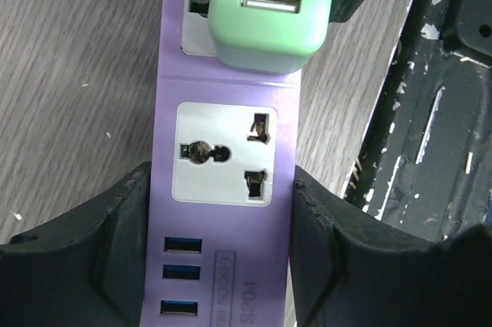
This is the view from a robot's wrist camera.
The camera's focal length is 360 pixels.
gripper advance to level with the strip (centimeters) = 0.6
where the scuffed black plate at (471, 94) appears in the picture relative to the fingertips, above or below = above
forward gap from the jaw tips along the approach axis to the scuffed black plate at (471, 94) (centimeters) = 4.1
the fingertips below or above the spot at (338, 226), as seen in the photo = above
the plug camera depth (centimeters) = 7.5
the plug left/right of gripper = right
